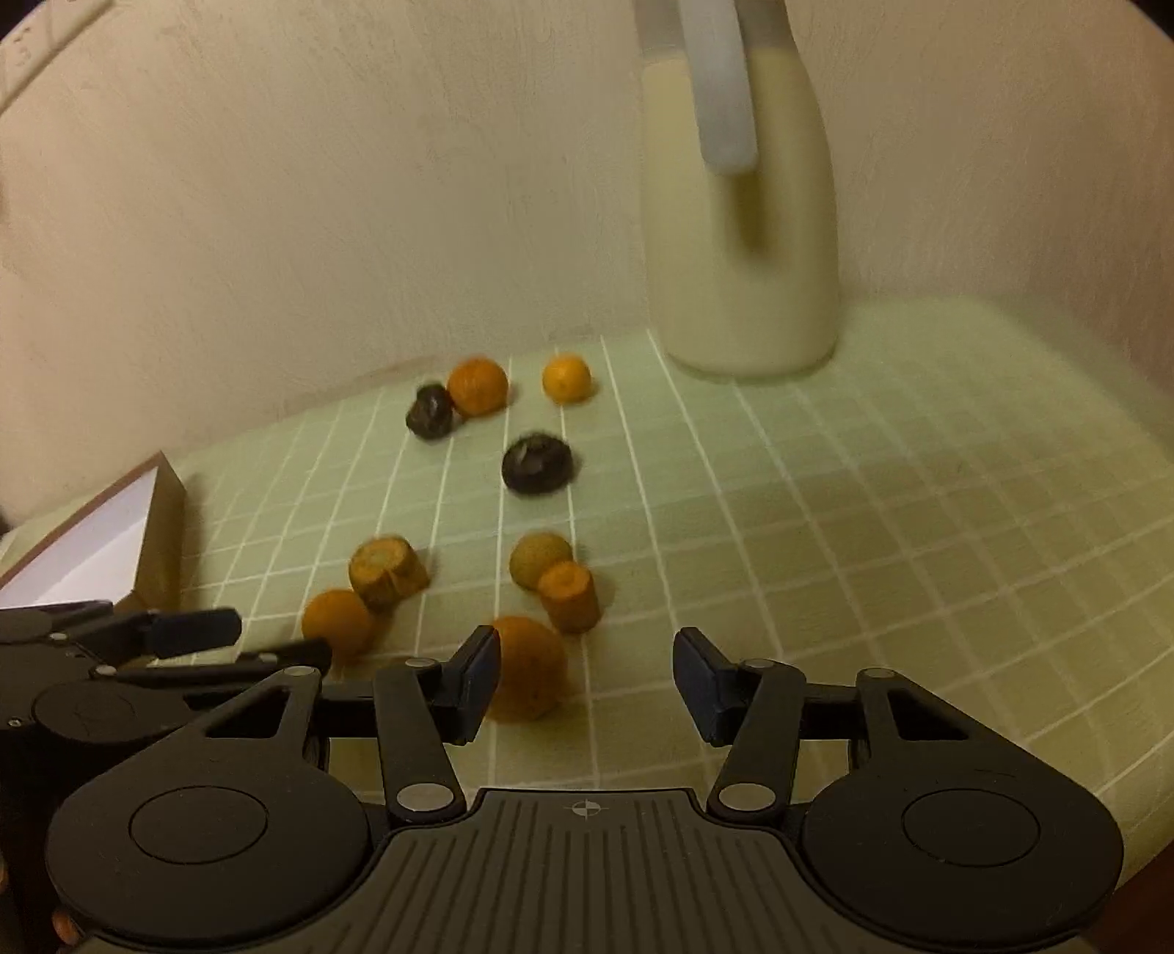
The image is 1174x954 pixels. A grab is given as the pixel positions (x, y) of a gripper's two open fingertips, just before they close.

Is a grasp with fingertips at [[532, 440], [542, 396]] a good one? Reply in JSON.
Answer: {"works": false, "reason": "finger_hits_object"}

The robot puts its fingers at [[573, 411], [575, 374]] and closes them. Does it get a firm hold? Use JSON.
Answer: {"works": true}

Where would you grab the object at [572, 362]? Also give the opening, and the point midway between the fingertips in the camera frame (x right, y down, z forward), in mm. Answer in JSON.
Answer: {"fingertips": [[527, 398], [610, 381]], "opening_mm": 57, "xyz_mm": [-11, -79, 370]}

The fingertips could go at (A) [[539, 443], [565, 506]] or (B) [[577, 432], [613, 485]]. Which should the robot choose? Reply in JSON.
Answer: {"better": "A", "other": "misses"}

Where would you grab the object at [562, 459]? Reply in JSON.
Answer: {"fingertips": [[492, 464], [586, 495]]}

